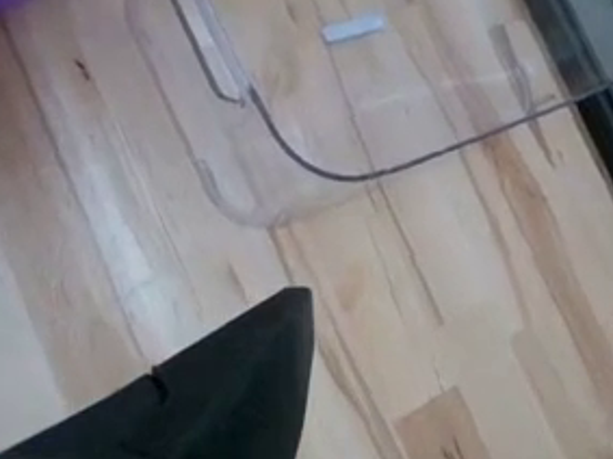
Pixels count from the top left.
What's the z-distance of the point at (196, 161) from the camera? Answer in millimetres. 354mm
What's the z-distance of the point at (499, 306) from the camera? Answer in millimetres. 398mm
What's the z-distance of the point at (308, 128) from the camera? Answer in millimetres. 383mm
